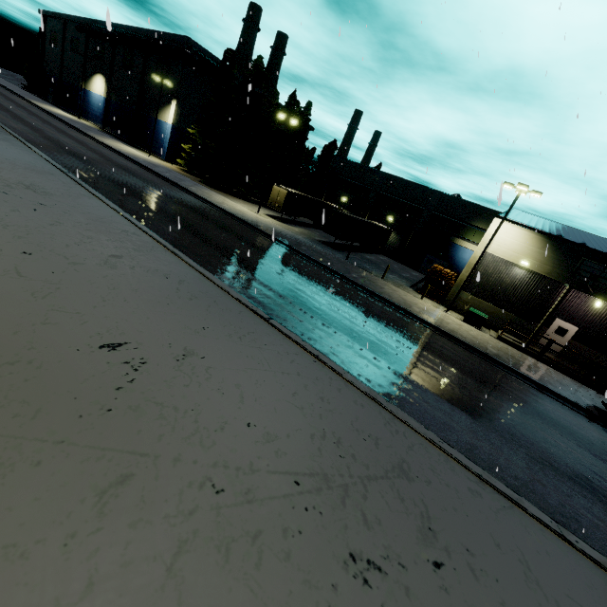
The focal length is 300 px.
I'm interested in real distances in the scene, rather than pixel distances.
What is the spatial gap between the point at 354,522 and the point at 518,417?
14560 millimetres

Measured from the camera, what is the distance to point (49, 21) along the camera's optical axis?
62031 mm

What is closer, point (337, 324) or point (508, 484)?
point (508, 484)

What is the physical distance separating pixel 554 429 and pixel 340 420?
1575 cm

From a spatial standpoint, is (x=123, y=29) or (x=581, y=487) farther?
(x=123, y=29)

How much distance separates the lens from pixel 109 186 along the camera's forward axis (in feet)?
67.7

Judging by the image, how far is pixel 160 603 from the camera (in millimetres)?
500

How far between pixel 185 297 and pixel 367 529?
3.85 ft

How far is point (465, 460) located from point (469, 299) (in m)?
27.3

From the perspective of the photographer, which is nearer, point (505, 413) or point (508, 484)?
point (508, 484)

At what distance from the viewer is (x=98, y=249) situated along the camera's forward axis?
1.56 m

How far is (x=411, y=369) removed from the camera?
12.3 meters

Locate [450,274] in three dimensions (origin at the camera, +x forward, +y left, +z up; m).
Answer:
(26.34, -12.72, 2.51)

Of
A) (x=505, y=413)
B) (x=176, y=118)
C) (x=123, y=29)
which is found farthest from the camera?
(x=123, y=29)

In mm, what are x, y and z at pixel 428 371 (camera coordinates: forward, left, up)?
(12773, -5249, -2854)

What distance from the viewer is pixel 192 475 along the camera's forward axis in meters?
0.71

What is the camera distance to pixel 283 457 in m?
0.85

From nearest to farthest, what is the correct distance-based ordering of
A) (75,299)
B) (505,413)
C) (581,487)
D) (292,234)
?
(75,299) → (581,487) → (505,413) → (292,234)

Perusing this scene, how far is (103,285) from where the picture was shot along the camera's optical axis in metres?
1.28

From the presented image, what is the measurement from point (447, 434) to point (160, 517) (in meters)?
10.3

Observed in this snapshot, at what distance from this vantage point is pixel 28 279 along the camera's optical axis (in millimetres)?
1133

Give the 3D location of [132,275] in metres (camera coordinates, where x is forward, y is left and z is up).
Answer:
(1.46, 0.82, 0.13)

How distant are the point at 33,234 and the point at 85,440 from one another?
1276 millimetres
